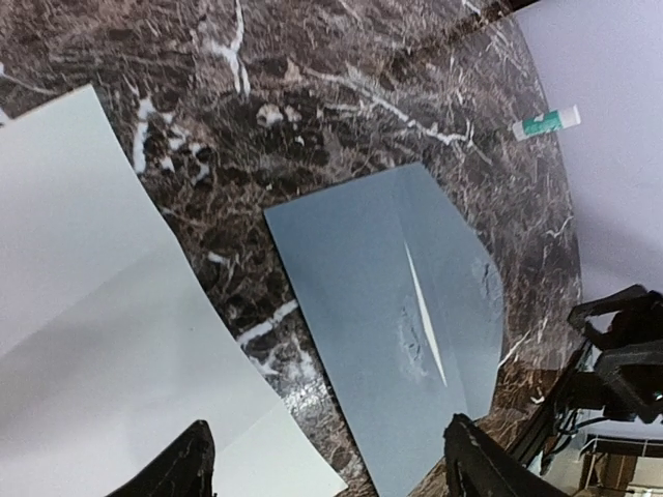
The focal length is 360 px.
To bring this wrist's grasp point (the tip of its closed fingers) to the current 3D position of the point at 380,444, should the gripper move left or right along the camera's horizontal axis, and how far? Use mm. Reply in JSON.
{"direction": "right", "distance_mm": 34}

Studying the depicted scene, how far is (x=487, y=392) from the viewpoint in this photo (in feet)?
0.935

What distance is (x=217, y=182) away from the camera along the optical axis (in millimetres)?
160

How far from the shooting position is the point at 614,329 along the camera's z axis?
0.716ft

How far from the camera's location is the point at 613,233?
1.749 ft

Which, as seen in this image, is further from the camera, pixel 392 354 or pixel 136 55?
pixel 392 354

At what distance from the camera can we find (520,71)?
1.526 feet

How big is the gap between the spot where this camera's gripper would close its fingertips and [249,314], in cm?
8.4

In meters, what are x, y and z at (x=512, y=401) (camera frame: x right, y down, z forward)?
(0.204, 0.162, 0.322)

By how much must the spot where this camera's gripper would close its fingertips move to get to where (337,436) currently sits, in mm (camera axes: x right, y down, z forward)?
(6, 53, 93)

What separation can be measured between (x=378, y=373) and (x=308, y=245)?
88 millimetres

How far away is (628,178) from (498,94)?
386 mm

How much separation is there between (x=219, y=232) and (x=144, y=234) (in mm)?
35

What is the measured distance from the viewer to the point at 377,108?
0.233m

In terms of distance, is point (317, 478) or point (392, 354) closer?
point (317, 478)

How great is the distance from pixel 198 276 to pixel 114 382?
0.196ft

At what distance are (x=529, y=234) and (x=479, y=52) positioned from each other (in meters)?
0.235

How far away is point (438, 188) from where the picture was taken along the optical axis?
259 mm

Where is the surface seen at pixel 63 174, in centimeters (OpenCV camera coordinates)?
(-10.7, -3.1, 11.8)

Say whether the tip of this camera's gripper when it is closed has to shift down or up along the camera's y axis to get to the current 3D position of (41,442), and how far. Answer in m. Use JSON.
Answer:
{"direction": "down", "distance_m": 0.025}

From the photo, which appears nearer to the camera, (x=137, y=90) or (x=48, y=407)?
(x=48, y=407)

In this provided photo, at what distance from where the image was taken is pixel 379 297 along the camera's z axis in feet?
0.693

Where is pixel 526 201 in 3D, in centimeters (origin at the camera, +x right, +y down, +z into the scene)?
(25.0, -6.0, 38.4)

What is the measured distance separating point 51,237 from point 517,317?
1.299 feet

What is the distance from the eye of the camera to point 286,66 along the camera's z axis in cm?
19.1

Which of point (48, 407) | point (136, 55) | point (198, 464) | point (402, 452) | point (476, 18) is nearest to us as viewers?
point (198, 464)

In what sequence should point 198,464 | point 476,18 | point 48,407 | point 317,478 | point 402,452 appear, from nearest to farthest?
point 198,464 → point 48,407 → point 317,478 → point 402,452 → point 476,18
